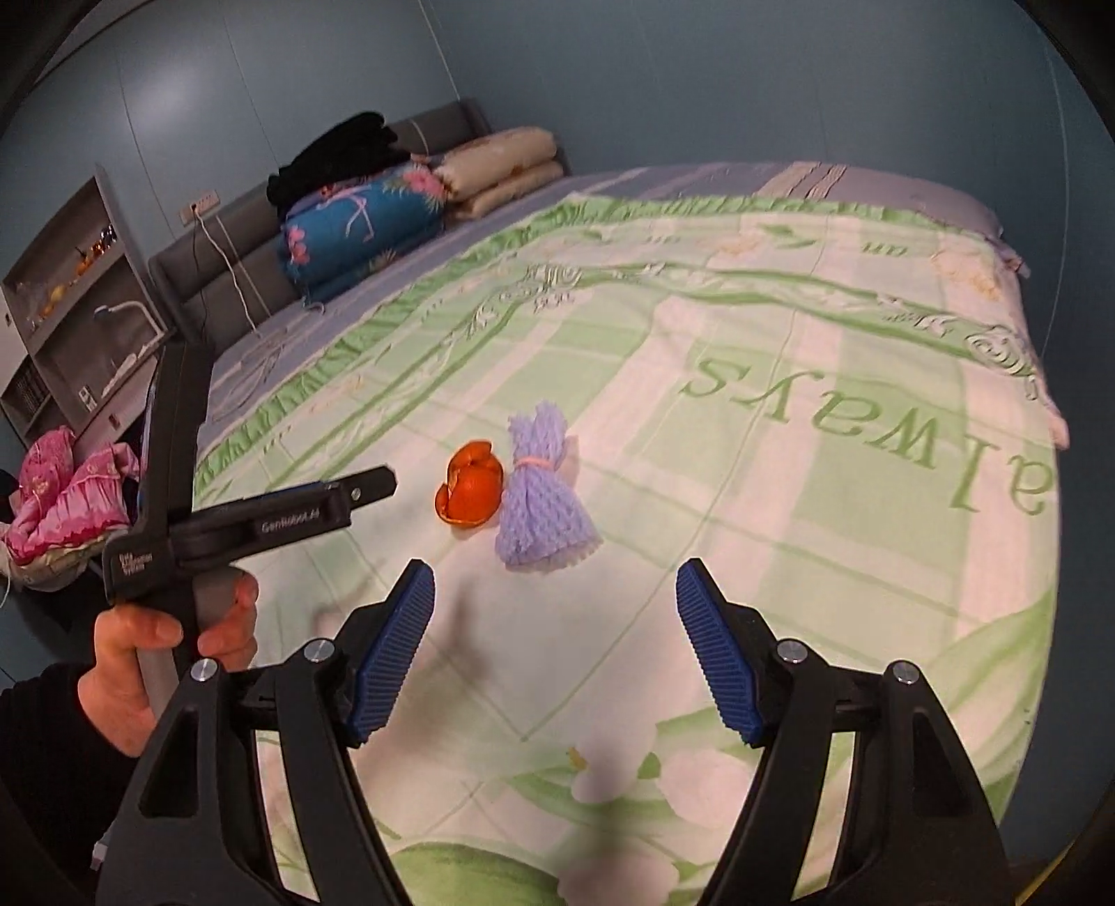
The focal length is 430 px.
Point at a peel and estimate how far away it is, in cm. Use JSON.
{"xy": [470, 490], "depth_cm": 30.5}
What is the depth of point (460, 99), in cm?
175.5
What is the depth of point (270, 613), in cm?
30.3
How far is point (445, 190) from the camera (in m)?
1.350
